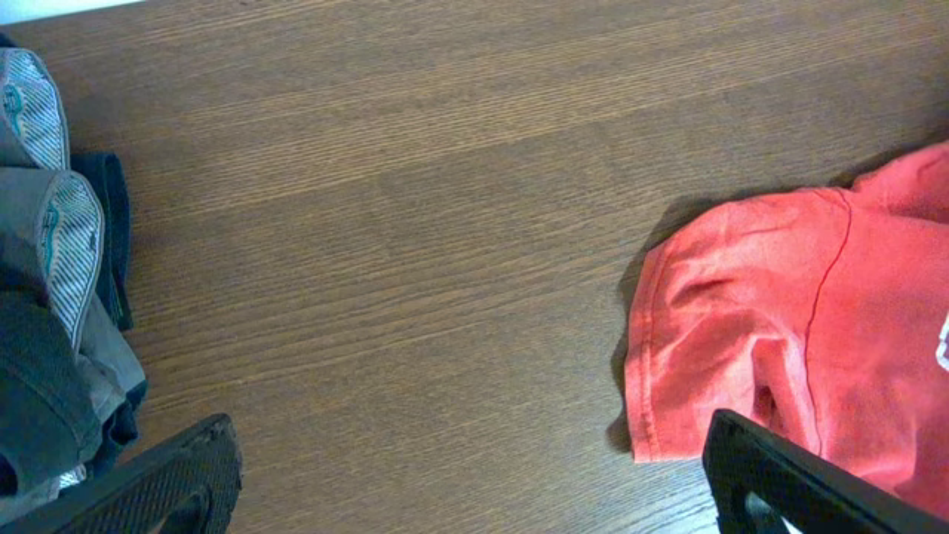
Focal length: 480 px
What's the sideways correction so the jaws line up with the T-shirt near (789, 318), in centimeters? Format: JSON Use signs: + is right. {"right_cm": 19.7}
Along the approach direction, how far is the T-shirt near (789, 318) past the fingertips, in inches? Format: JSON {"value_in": 7.3}
